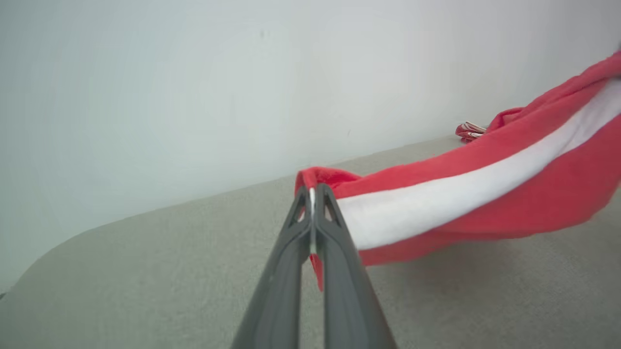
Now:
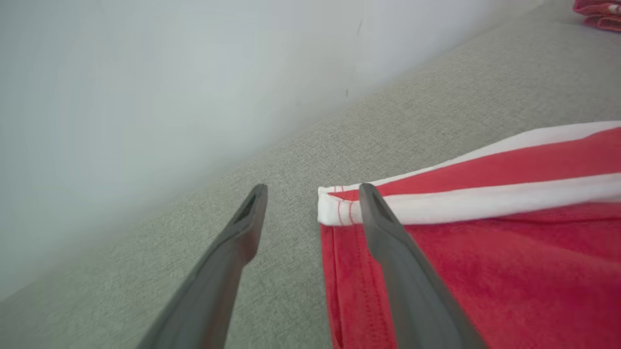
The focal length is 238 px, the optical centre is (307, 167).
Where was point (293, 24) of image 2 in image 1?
[320, 120]
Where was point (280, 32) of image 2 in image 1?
[313, 122]
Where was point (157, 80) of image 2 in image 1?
[254, 134]
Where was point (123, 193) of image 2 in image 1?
[217, 185]
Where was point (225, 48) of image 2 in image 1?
[286, 126]
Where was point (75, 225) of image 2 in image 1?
[188, 196]
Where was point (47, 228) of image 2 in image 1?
[176, 192]
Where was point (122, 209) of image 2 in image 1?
[212, 194]
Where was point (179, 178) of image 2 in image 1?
[245, 184]
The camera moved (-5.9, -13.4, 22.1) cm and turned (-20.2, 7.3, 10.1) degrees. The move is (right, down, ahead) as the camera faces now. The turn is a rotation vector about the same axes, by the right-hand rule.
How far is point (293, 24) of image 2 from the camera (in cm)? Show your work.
Match in image 1: (320, 120)
Lens distortion: small
Without the rotation = (320, 120) rotated by (20.2, -7.3, -10.1) degrees = (271, 23)
Parallax in x = 271 - 293 = -22 px
Pixels from centre = 271 - 307 = -36 px
Depth = (focal length * move right - pixels from centre * move ahead) / parallax = (238 * (-5.9) - (-36) * 22.1) / (-22) = (-1404.2 - (-795.6)) / (-22) = -608.6 / (-22) = 27.7 cm
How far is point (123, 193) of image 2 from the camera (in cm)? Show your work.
Match in image 1: (217, 185)
Lens distortion: small
Without the rotation = (217, 185) rotated by (20.2, -7.3, -10.1) degrees = (175, 118)
Parallax in y = 118 - 193 = -75 px
Pixels from centre = 118 - 167 = -49 px
Depth = (focal length * move down - pixels from centre * move ahead) / parallax = (238 * (-13.4) - (-49) * 22.1) / (-75) = (-3189.2 - (-1082.9)) / (-75) = -2106.3 / (-75) = 28.1 cm
